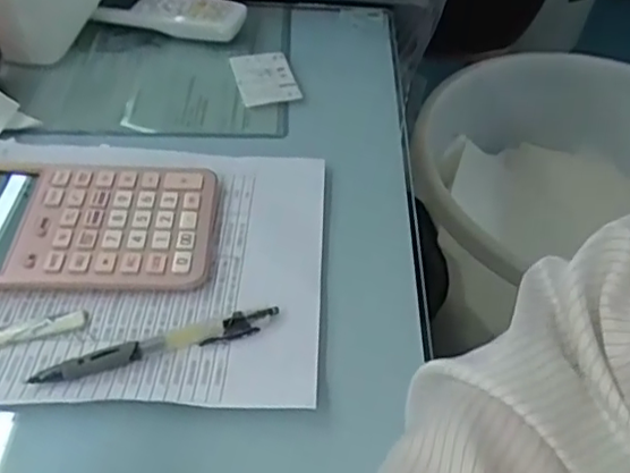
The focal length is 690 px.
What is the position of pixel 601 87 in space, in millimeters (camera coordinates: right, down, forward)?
(448, -232, 1046)

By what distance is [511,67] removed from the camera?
3.353ft

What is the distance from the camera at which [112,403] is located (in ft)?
1.270

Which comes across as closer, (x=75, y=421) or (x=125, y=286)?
(x=75, y=421)

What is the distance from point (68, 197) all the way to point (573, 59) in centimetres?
82.1

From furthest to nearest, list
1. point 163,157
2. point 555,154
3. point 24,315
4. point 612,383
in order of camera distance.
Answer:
point 555,154 > point 163,157 > point 24,315 > point 612,383

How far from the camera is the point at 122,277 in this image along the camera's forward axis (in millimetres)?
439

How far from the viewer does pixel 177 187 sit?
0.491 meters

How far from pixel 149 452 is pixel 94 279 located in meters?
0.114

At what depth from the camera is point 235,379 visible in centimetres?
39.9

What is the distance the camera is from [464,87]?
1.022 metres

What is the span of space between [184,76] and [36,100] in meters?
0.125

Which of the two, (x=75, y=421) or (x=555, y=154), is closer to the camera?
(x=75, y=421)

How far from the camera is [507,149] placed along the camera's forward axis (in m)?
1.153

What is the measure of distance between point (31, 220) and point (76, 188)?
36mm

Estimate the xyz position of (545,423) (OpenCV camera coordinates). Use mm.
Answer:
(98, 79, 295)

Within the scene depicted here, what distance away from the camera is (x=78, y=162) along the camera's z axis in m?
0.508

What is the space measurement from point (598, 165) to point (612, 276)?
3.361ft

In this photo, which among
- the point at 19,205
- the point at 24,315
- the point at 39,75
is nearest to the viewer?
the point at 24,315

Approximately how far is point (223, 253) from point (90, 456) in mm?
147

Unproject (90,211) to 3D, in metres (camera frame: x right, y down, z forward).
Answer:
(-0.148, -0.017, 0.471)

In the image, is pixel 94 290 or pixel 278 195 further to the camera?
pixel 278 195

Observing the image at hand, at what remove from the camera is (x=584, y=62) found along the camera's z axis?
101.7 cm
